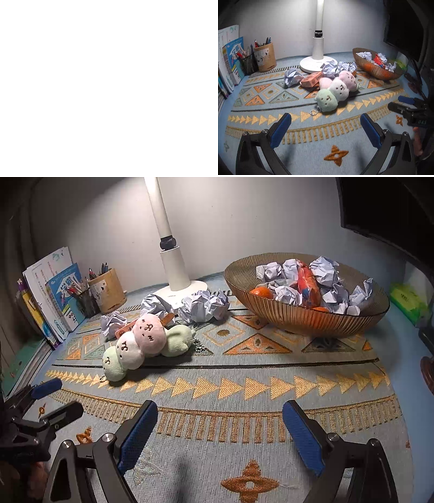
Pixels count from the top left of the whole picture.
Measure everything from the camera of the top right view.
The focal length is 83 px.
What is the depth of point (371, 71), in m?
0.26
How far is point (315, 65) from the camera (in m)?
0.30
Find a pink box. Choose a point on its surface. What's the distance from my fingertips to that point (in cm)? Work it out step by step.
Where the fingertips would meet: at (324, 111), depth ≈ 13.1 cm
Pink box: at (311, 80), depth ≈ 21.0 cm
Ahead = object depth − fingertip depth = 21.0 − 13.1 = 7.9 cm
Right of the fingertips ≈ -3.3 cm
Down from the fingertips ≈ -5.8 cm
Distance = √(ahead² + right² + down²) = √(7.9² + (-3.3)² + (-5.8)²) = 10.3 cm
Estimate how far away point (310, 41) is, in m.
0.35
